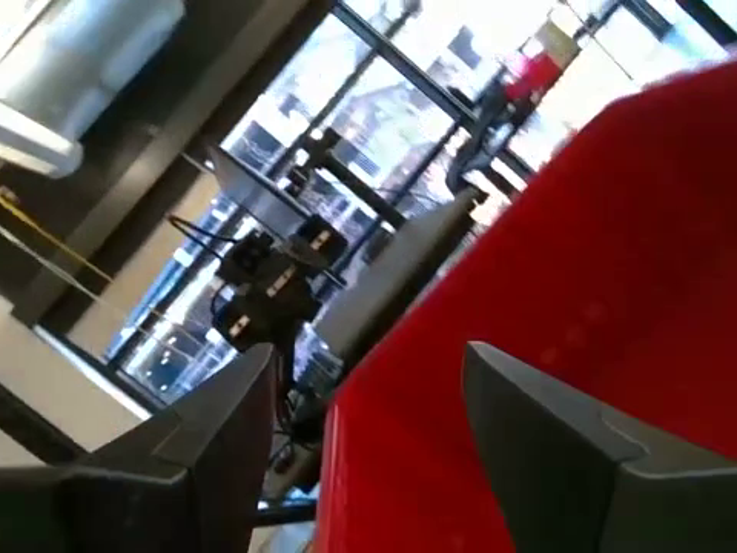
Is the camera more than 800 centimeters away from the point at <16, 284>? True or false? False.
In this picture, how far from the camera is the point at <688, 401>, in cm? 44.1 centimeters.
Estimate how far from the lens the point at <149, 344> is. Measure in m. 3.637 meters.
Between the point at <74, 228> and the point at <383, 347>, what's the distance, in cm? 371.6 centimeters.
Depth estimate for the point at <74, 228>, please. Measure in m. 3.516 meters.
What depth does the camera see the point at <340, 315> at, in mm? 1208 millimeters.
